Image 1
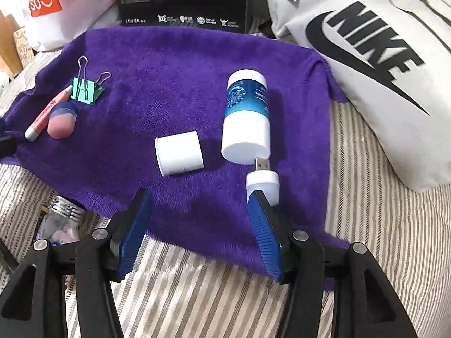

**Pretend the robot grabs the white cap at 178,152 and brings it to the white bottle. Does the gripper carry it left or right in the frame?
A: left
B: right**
B: right

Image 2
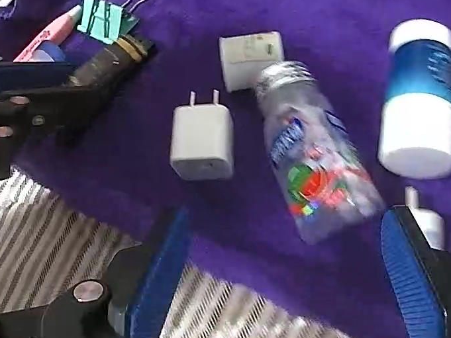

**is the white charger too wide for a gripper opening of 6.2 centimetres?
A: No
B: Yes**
A: No

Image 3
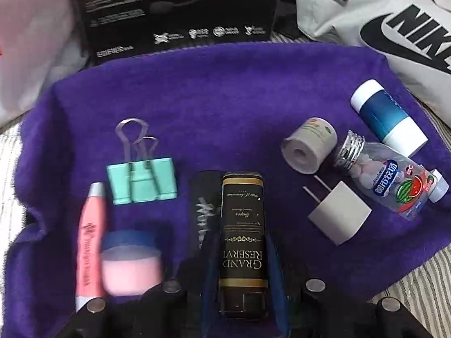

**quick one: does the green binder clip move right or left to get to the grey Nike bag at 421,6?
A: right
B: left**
A: right

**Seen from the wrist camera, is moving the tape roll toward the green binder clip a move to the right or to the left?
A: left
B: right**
A: left

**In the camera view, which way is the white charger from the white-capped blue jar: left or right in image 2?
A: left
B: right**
A: left

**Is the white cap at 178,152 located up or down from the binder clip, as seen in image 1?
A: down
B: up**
A: down

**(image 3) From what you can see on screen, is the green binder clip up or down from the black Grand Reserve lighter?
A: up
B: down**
A: up

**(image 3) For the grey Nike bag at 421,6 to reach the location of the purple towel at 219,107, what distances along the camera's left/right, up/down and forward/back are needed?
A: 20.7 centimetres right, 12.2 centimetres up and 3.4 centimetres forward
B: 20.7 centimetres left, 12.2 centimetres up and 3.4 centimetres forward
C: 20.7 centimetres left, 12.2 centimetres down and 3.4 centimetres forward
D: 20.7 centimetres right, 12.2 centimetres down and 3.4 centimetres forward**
C: 20.7 centimetres left, 12.2 centimetres down and 3.4 centimetres forward

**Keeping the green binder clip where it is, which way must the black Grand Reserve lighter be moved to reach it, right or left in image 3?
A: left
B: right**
A: left

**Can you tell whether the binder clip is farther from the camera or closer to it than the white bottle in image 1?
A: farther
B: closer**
A: farther

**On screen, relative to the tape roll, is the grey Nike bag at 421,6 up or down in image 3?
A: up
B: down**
A: up

